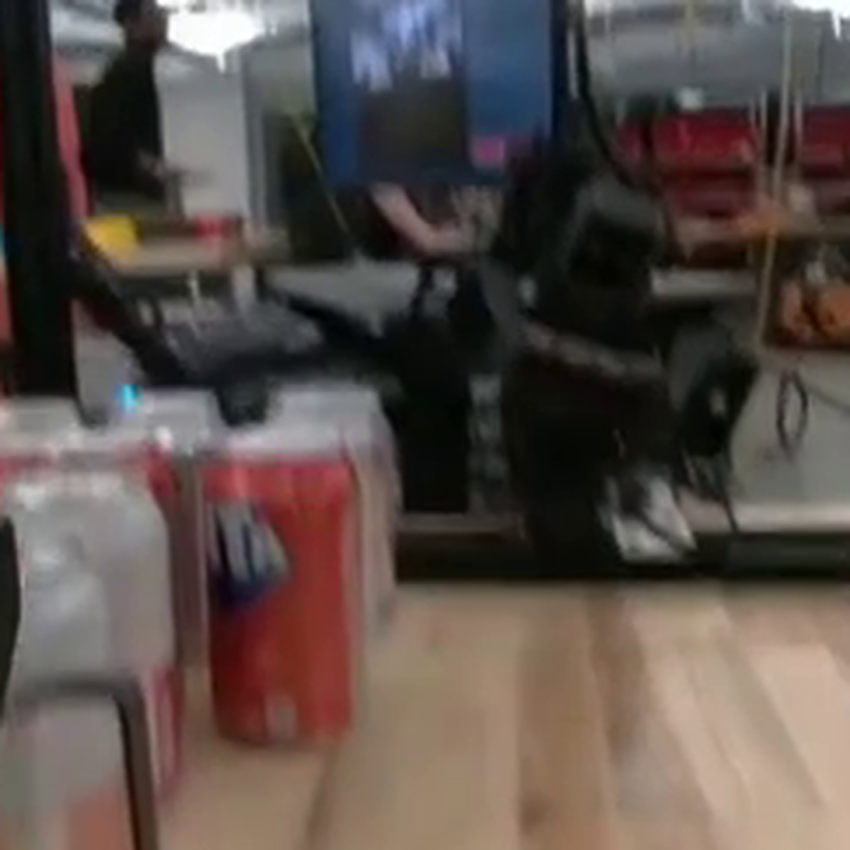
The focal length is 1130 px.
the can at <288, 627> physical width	6.1 cm
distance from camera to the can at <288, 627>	45.6 cm
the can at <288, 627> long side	13.2 cm
